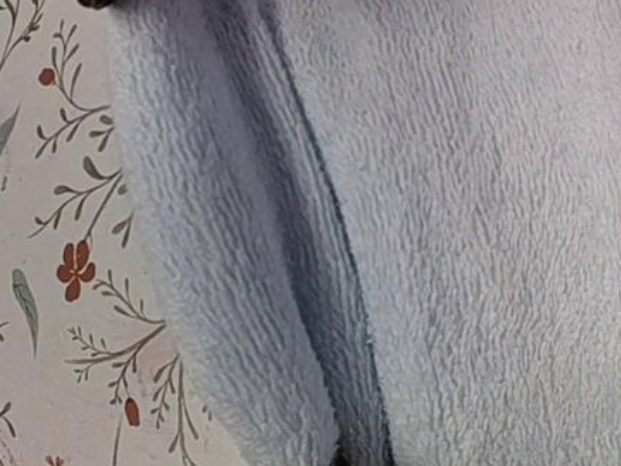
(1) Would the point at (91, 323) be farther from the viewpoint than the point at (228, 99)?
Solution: yep
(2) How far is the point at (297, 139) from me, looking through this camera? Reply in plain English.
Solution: 103 mm from the camera.
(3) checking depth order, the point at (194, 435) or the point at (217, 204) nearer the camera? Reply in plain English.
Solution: The point at (217, 204) sits closer.
